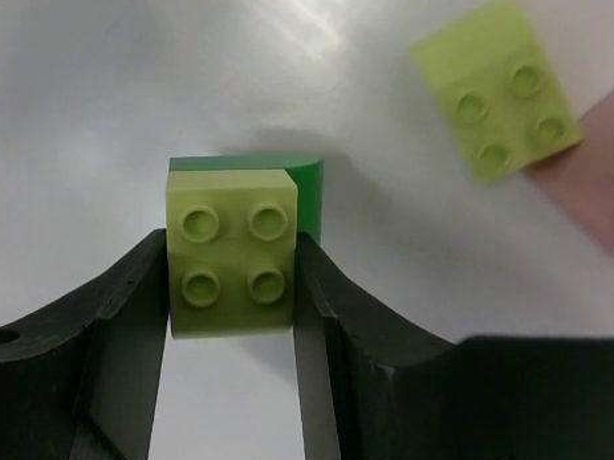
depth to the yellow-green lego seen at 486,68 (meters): 0.148
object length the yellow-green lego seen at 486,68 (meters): 0.048
